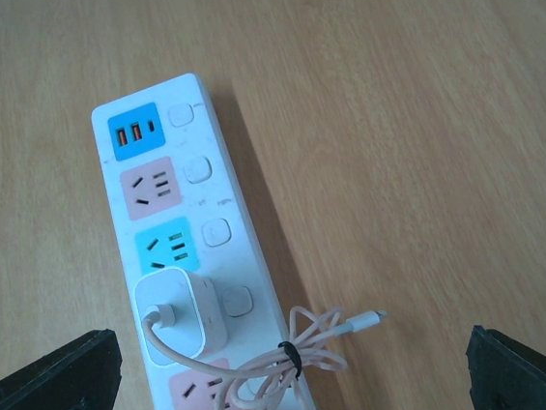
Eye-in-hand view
Operator: Treated as a south-up map, would the long white power strip lie to the south of the plug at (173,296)?
Robot: Yes.
Operator: Turning the picture 90 degrees anticlockwise into portrait, which half would hold the socket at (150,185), the top or bottom?
Robot: Bottom.
